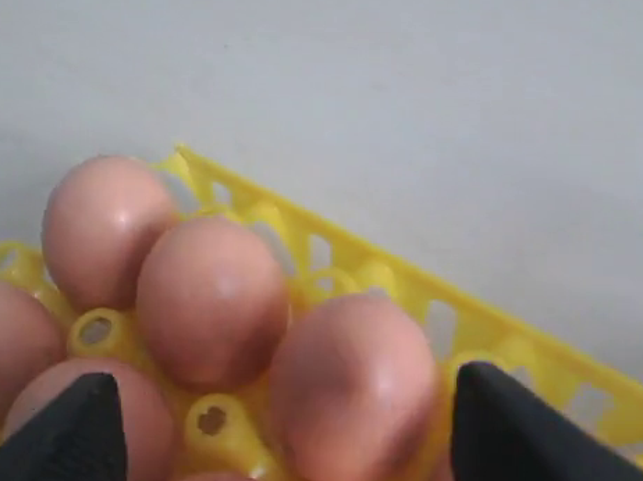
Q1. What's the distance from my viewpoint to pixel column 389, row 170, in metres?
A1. Around 0.283 m

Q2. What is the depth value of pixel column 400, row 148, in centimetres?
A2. Around 28.9 cm

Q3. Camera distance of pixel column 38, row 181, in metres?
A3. Around 0.306 m

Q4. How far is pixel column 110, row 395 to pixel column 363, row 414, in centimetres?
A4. Around 6.4 cm

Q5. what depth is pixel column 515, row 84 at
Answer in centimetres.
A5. Around 30.2 cm

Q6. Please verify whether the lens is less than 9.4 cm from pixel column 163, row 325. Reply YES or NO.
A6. NO

